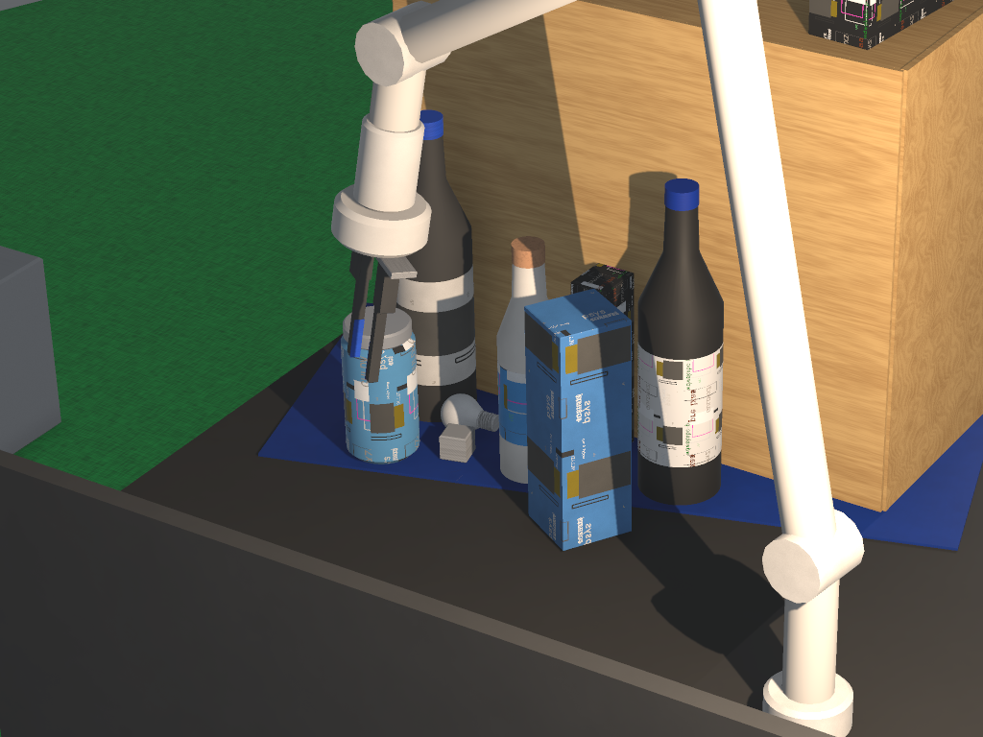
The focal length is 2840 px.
the surface at (328,321) depth from viewpoint: 4.6 meters
measured depth of the surface at (319,701): 2.3 meters
estimated 3D distance, the surface at (328,321) to the jar located at (384,402): 2.0 meters
range to the bottle located at (680,363): 2.5 meters
the surface at (894,735) to the bottle located at (680,363) dist: 0.4 meters
nearer item, the surface at (337,178) vs the surface at (894,735): the surface at (894,735)
camera depth of the box located at (579,417): 2.4 meters
